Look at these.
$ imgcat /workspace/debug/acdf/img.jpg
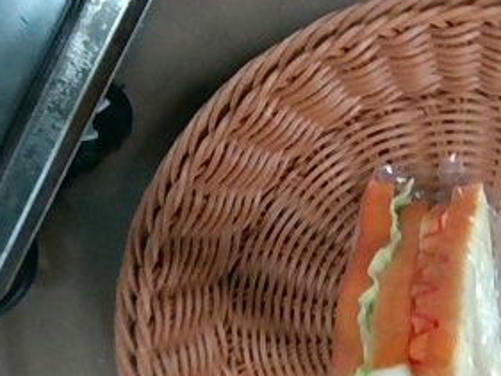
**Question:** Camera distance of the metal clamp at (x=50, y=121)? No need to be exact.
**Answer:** About 11 inches

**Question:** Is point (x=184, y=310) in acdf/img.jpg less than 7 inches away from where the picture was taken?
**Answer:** No

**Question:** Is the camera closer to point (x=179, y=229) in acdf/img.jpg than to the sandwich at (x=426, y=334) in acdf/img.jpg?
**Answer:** No

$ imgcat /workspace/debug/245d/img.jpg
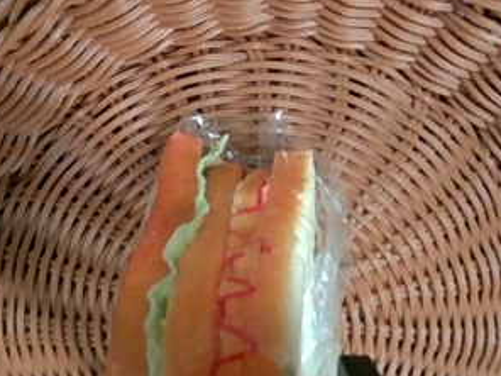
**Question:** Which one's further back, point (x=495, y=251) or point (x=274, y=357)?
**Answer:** Point (x=495, y=251)

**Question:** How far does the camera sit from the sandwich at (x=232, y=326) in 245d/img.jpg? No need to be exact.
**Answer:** About 6 inches

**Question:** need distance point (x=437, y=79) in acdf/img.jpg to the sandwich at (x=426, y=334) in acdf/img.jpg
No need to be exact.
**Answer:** About 5 inches

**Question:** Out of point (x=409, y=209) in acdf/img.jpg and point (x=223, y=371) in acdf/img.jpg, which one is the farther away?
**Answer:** Point (x=223, y=371) in acdf/img.jpg

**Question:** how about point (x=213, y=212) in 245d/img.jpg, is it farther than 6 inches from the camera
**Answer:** Yes

